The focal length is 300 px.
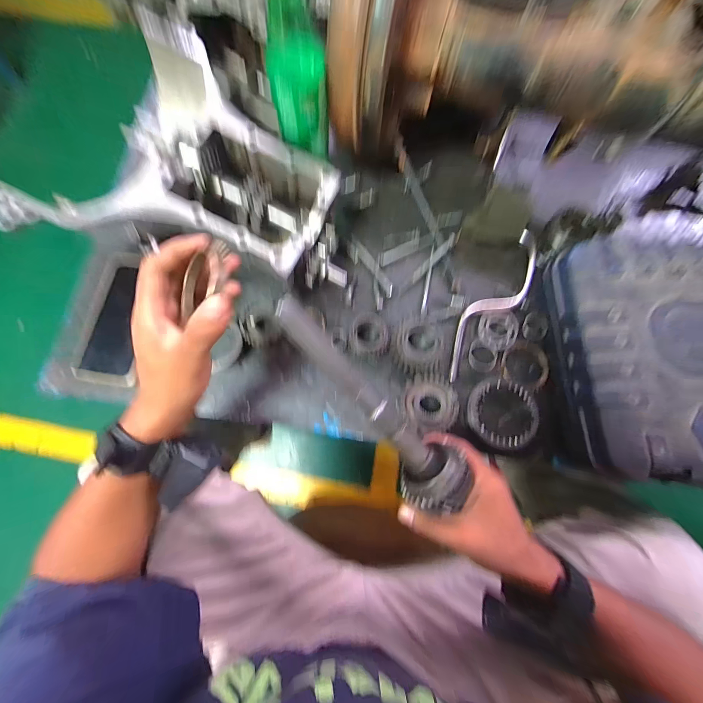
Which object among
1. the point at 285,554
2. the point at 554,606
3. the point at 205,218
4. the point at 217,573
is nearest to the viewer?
the point at 554,606

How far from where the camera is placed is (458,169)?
48.2cm

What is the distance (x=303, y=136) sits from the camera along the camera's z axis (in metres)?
0.355

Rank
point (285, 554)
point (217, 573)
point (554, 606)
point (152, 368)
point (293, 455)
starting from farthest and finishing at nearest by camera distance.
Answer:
point (293, 455), point (285, 554), point (217, 573), point (554, 606), point (152, 368)

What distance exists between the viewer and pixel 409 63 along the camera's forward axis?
33.5 centimetres

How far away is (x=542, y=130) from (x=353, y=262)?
39.4 centimetres

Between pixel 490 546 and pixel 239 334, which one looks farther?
pixel 239 334

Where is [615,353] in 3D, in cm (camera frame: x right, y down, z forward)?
(28.2, 0.2, 32.2)

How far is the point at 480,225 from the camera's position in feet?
1.389

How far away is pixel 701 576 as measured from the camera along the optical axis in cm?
31.2

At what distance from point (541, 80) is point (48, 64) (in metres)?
2.262

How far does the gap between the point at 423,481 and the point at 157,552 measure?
11.34 inches

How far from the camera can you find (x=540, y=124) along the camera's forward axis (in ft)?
1.640

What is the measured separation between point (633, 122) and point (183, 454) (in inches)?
22.29

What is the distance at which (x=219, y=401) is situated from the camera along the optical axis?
38.9 centimetres

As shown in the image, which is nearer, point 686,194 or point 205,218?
point 205,218

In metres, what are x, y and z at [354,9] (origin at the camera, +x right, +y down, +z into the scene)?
(0.003, -0.316, 0.278)

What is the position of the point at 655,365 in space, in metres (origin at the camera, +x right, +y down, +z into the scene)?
(0.323, 0.015, 0.321)

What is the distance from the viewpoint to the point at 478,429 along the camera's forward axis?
1.173 feet

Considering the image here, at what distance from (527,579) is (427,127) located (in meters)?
0.602

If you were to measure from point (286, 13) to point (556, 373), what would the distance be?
0.463 m

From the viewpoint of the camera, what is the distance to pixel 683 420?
303 mm

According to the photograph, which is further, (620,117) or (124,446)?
(620,117)
